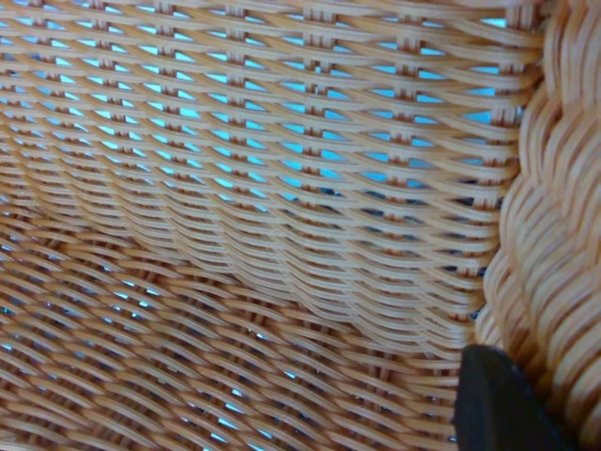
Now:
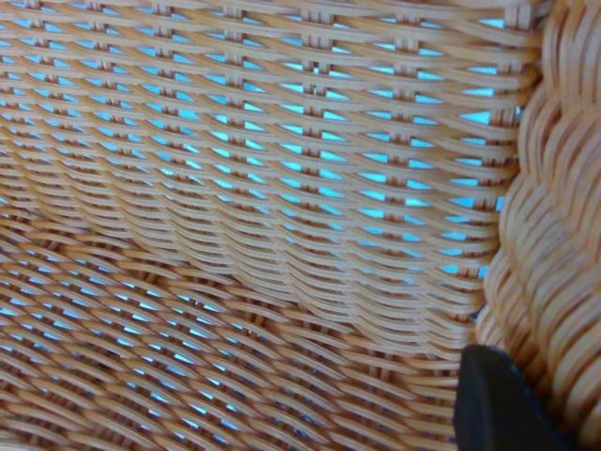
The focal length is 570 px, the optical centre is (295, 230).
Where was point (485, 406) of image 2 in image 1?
on the gripper
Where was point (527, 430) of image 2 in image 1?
on the gripper
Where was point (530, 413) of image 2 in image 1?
on the gripper
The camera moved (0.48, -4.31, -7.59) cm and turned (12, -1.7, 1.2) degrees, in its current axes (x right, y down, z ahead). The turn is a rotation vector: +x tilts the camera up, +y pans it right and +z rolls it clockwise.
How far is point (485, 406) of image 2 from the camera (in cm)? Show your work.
Match in image 1: it moves with the camera, so can't triangulate
Depth by eye ~ 9.8 cm
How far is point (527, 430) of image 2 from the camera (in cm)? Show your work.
Match in image 1: it moves with the camera, so can't triangulate
Depth by eye ~ 9.1 cm
